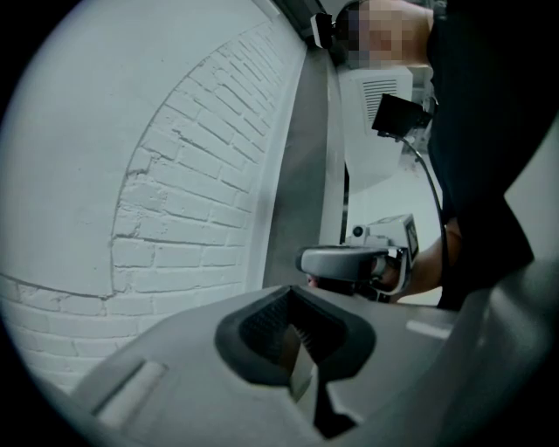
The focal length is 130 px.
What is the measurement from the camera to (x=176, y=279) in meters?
0.26

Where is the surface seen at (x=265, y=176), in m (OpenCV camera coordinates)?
(-0.058, -0.175, 0.479)

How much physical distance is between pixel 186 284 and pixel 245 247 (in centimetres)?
21.2

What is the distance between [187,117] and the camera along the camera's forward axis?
0.24m

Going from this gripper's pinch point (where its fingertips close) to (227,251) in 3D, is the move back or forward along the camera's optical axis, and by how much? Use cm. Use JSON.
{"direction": "forward", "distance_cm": 26.8}

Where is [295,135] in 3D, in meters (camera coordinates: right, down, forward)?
(0.067, -0.382, 0.512)

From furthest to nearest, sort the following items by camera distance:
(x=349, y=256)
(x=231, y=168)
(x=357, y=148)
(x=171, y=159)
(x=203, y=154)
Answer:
(x=357, y=148)
(x=231, y=168)
(x=203, y=154)
(x=171, y=159)
(x=349, y=256)

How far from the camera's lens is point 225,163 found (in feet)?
1.16

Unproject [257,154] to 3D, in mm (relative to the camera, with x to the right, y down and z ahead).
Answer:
(-85, -249, 447)

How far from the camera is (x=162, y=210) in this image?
0.769 ft

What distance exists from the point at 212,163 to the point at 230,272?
1.079ft

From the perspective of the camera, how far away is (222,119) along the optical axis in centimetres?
32.1

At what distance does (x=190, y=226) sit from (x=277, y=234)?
28.0 centimetres

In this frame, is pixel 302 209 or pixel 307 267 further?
pixel 302 209

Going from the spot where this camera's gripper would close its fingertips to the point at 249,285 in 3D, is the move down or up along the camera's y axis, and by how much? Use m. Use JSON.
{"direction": "down", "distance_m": 0.173}

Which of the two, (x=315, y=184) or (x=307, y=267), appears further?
(x=315, y=184)

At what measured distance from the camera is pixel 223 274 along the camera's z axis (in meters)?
0.37

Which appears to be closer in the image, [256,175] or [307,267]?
[307,267]

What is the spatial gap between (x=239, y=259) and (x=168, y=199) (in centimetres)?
27.3

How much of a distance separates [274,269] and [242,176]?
335 mm

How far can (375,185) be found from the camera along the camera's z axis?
2.04 metres

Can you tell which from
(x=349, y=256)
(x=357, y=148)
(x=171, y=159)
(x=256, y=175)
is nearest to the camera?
(x=349, y=256)

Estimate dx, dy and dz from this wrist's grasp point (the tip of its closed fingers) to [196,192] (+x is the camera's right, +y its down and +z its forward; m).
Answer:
(-0.220, -0.130, 0.185)

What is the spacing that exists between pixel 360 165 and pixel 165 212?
2531 mm

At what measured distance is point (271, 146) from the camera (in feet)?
1.63

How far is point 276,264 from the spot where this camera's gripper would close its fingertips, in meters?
0.36

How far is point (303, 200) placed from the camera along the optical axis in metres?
0.44
